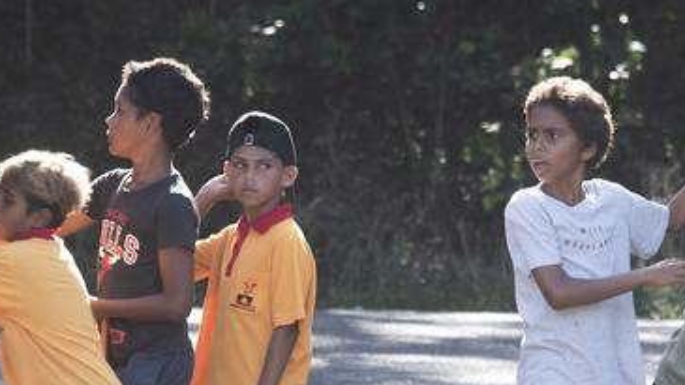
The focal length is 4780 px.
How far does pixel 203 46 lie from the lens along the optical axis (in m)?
47.6

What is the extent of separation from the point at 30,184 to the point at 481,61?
114 ft

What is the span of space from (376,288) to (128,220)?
27.5 meters

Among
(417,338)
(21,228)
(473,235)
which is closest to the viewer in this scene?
(21,228)

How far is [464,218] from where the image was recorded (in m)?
45.4

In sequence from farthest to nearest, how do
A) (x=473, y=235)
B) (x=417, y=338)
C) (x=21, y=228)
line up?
(x=473, y=235)
(x=417, y=338)
(x=21, y=228)

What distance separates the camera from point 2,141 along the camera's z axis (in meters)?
49.5

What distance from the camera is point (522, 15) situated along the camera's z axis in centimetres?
4841

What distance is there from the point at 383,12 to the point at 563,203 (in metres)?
33.7

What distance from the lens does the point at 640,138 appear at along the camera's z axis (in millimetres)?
46545

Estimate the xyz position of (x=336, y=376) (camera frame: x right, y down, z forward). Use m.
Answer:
(-0.03, 1.04, 27.03)

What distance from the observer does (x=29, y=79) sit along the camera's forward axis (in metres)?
51.2

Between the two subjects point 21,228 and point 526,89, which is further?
point 526,89

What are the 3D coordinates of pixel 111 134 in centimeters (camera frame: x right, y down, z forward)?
(-64, -16, 1329)

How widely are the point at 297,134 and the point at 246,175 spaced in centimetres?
3450

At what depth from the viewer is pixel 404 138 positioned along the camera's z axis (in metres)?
47.5

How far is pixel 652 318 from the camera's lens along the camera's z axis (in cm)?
3471

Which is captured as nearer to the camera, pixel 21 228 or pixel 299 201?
pixel 21 228

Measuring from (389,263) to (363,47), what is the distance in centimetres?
524

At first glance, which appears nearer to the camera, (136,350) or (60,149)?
(136,350)

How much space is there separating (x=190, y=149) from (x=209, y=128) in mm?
395

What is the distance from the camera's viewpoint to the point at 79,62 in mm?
51353

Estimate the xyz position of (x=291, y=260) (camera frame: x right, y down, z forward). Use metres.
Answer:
(-0.14, 0.19, 13.28)
